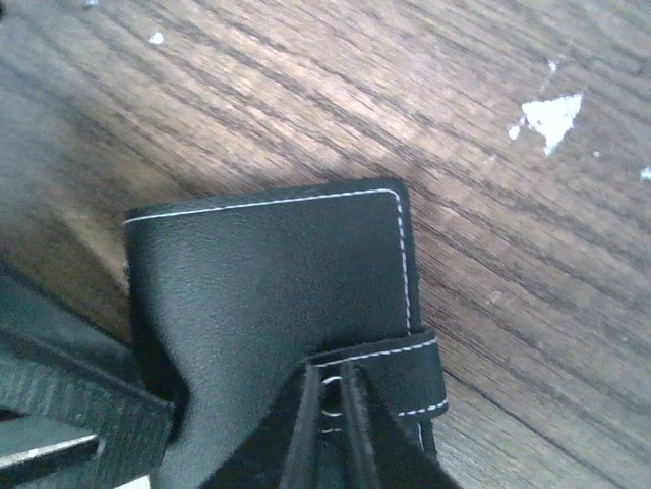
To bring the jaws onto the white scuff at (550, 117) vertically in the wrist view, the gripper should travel 5.7 centimetres up.
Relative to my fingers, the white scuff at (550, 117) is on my right.
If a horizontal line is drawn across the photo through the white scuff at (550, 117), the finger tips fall below it.
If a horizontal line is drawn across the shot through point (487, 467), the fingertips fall above it.
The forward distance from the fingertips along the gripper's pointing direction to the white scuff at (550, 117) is 4.8 centimetres.
